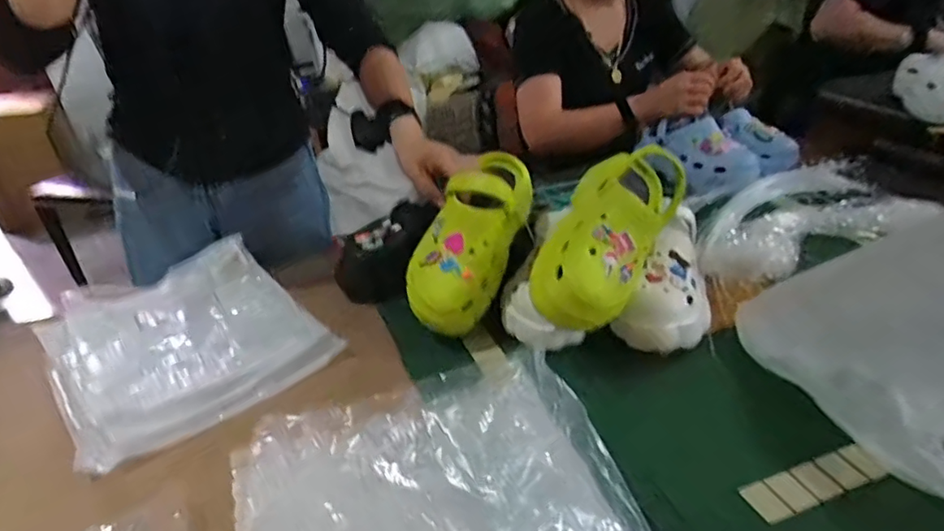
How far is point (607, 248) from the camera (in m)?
0.65
